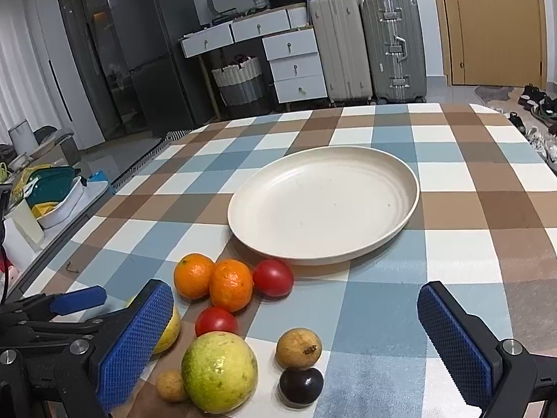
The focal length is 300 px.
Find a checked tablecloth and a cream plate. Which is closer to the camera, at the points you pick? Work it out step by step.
Checked tablecloth: at (499, 253), depth ≈ 22.7 cm
Cream plate: at (403, 175), depth ≈ 32.7 cm
Depths: 22.7 < 32.7
Answer: checked tablecloth
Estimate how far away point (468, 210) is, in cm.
28.4
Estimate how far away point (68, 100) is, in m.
2.697
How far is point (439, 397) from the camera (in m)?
0.145
